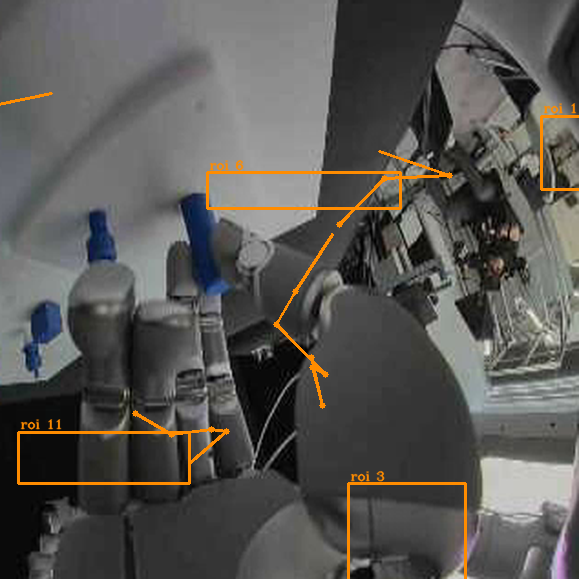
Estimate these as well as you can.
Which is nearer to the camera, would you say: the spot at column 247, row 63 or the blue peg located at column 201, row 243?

The spot at column 247, row 63, by the look of it.

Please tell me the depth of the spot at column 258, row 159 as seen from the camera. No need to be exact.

The camera is 14cm from the spot at column 258, row 159.

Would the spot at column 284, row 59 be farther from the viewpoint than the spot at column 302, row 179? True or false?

False

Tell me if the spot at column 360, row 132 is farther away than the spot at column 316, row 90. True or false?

True

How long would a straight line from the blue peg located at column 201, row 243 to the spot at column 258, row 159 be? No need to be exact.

It's about 5cm.

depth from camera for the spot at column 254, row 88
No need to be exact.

About 9cm.

